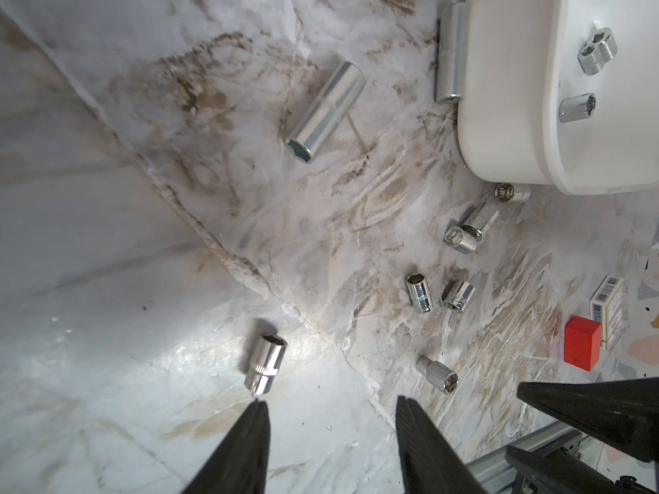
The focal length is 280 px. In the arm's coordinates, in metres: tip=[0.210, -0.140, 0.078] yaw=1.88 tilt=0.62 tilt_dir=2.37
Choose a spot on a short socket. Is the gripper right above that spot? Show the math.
Short socket: pixel (265, 363)
Going straight down, the gripper lands at: (277, 346)
Gap right in the picture: about -0.006 m
Gap up in the picture: about -0.006 m
Picture right, in the arm's axes = (cos(yaw), sin(yaw)) = (cos(1.88), sin(1.88)) = (-0.304, 0.953)
Picture up, in the arm's axes = (-sin(yaw), cos(yaw)) = (-0.953, -0.304)
Move = gap right * picture right + gap up * picture up = -0.006 * (-0.304, 0.953) + (-0.006) * (-0.953, -0.304) = (0.008, -0.004) m
Goal = tip + move = (0.210, -0.140) + (0.008, -0.004) = (0.218, -0.144) m
Length of the move = sqrt(0.008^2 + (-0.004)^2) = 0.009 m
Lined up (within 0.02 m)? 0.009 < 0.02, so yes
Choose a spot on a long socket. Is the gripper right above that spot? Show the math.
Long socket: pixel (451, 56)
Going straight down, the gripper lands at: (277, 346)
Gap right in the picture: about 0.118 m
Gap up in the picture: about 0.148 m
Picture right, in the arm's axes = (cos(yaw), sin(yaw)) = (cos(1.88), sin(1.88)) = (-0.304, 0.953)
Picture up, in the arm's axes = (-sin(yaw), cos(yaw)) = (-0.953, -0.304)
Move = gap right * picture right + gap up * picture up = 0.118 * (-0.304, 0.953) + 0.148 * (-0.953, -0.304) = (-0.177, 0.067) m
Goal = tip + move = (0.210, -0.140) + (-0.177, 0.067) = (0.033, -0.073) m
Length of the move = sqrt((-0.177)^2 + 0.067^2) = 0.189 m
Lined up (within 0.02 m)? 0.189 >= 0.02, so no
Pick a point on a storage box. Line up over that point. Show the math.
Storage box: pixel (508, 128)
Going straight down, the gripper lands at: (277, 346)
Gap right in the picture: about 0.132 m
Gap up in the picture: about 0.105 m
Picture right, in the arm's axes = (cos(yaw), sin(yaw)) = (cos(1.88), sin(1.88)) = (-0.304, 0.953)
Picture up, in the arm's axes = (-sin(yaw), cos(yaw)) = (-0.953, -0.304)
Move = gap right * picture right + gap up * picture up = 0.132 * (-0.304, 0.953) + 0.105 * (-0.953, -0.304) = (-0.140, 0.094) m
Goal = tip + move = (0.210, -0.140) + (-0.140, 0.094) = (0.070, -0.046) m
Length of the move = sqrt((-0.140)^2 + 0.094^2) = 0.169 m
Lined up to begin with (within 0.02 m)? 0.169 >= 0.02, so no
